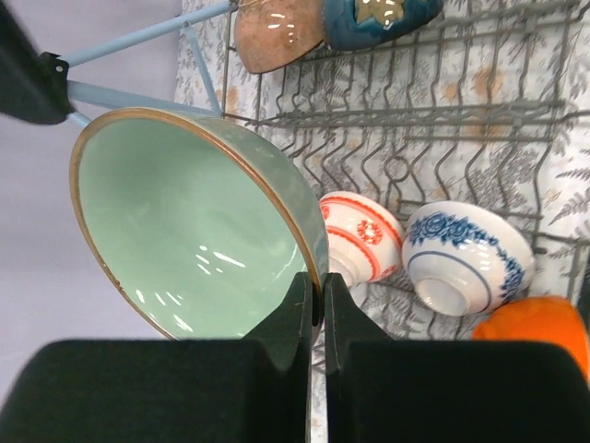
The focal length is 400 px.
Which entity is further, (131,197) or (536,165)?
(536,165)

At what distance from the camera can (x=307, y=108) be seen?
539mm

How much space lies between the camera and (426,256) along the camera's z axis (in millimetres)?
322

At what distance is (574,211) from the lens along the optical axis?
325 mm

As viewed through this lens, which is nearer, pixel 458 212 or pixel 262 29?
pixel 458 212

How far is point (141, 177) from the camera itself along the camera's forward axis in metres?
0.18

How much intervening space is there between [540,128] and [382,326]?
27.1 cm

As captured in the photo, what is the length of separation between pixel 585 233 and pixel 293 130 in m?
0.37

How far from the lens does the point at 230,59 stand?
0.66 meters

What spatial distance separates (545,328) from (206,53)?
658mm

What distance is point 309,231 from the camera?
13.4cm

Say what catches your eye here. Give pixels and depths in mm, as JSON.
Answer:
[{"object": "pale green bowl", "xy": [185, 211], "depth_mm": 197}]

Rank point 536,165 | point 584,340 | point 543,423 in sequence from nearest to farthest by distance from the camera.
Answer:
1. point 543,423
2. point 584,340
3. point 536,165

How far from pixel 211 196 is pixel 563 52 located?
1.090 feet

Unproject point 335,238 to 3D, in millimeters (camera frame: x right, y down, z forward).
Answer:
(40, 17, 389)

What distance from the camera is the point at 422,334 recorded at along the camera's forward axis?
1.407 feet

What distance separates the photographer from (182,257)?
204mm

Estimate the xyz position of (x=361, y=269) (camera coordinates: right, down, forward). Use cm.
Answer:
(6.7, 4.8, 39.2)
